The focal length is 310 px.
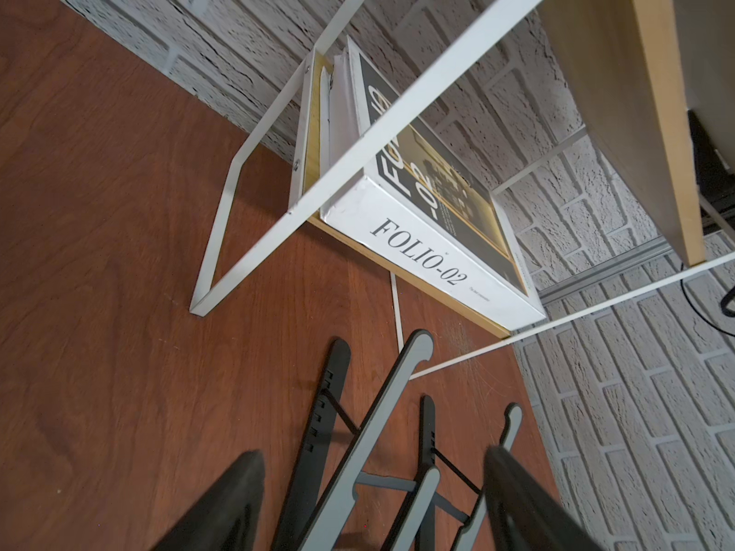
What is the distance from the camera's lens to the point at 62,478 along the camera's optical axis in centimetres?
18.5

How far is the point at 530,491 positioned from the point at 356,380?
318 mm

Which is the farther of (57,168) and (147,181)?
(147,181)

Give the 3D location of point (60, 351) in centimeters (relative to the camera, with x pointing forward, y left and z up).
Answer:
(21.0, 20.3, -4.7)

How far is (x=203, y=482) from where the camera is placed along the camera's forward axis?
0.23 m

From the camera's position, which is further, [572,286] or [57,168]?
[572,286]

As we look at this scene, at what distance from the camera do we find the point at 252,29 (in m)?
0.37

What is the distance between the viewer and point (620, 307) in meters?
0.71

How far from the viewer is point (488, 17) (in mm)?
114

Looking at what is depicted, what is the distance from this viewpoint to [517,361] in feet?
2.75

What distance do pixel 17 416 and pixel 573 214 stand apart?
2.600 feet

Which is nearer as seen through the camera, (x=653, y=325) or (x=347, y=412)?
(x=347, y=412)

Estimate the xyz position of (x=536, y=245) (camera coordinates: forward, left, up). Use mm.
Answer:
(700, -390, 64)

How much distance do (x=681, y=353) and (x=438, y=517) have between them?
2.037 ft

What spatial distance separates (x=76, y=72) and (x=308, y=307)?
308mm

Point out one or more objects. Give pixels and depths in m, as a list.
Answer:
- small white-framed table (399, 117): 0.144 m

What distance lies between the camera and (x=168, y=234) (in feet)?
0.97

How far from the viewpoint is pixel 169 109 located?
36.3 cm
